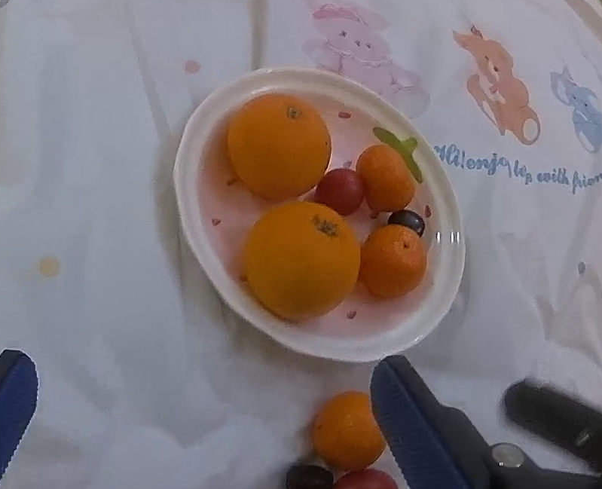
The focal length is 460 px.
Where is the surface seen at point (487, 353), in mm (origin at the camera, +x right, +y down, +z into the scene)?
(130, 73, 294)

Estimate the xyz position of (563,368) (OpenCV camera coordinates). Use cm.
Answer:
(21.8, 9.8, 32.5)

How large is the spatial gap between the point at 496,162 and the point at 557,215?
0.281ft

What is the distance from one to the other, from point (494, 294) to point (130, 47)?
30.2 centimetres

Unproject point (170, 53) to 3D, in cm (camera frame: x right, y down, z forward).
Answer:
(-8.4, -12.9, 28.5)

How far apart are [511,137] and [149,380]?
37.6 centimetres

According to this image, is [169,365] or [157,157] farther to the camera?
[157,157]

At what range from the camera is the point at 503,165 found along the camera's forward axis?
1.247 feet

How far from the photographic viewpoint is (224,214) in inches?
10.50

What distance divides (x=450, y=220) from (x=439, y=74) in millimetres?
159

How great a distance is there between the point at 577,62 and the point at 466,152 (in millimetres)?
365

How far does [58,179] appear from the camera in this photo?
212 mm

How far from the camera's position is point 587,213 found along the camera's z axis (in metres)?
0.402

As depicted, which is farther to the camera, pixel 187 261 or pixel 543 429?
pixel 187 261

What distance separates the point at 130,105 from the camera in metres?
0.257

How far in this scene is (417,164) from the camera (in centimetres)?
33.0

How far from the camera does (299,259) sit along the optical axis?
0.741 ft

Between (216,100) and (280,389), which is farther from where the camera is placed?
(216,100)

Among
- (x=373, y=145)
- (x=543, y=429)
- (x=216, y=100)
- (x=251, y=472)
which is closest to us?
(x=543, y=429)

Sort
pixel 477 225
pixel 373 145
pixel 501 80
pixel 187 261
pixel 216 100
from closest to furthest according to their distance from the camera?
pixel 187 261 < pixel 216 100 < pixel 373 145 < pixel 477 225 < pixel 501 80

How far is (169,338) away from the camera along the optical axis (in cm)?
22.1

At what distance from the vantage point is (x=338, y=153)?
0.325 metres

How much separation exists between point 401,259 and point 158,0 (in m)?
0.249
